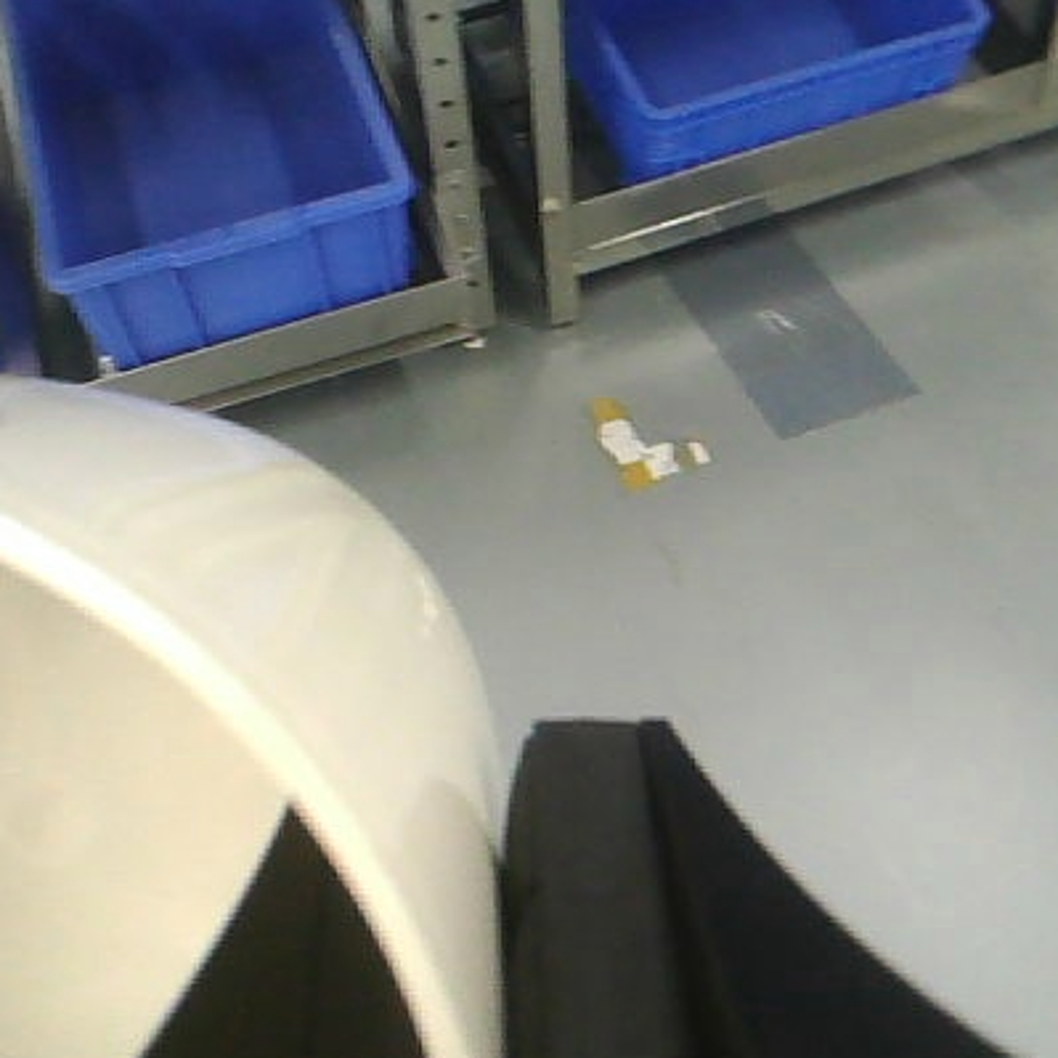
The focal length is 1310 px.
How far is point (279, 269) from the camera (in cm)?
126.5
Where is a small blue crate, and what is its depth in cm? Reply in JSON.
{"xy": [767, 25], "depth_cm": 159.7}
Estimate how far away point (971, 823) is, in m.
1.15
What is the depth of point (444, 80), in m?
1.32
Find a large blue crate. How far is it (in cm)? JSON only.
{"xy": [218, 178], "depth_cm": 144.6}
